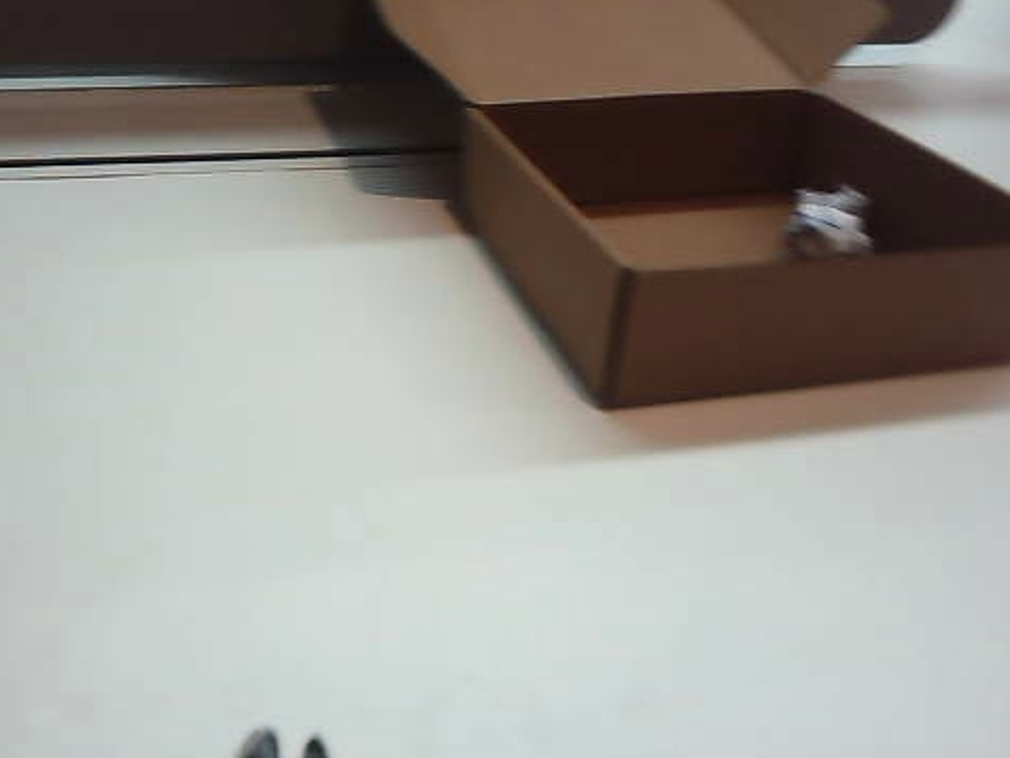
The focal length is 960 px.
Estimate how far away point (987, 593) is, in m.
0.310
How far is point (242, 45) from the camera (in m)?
0.673
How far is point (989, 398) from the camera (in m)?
0.402
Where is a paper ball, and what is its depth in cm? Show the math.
Pixel: (830, 219)
Endpoints: (791, 222), (865, 219)
Size in the image = sqrt((865 - 791)**2 + (222 - 219)**2) = 74 px
Actual size ~ 3.6 cm
Depth = focal length * actual size / size in the image = 960 * 3.6 / 74 = 46.7 cm
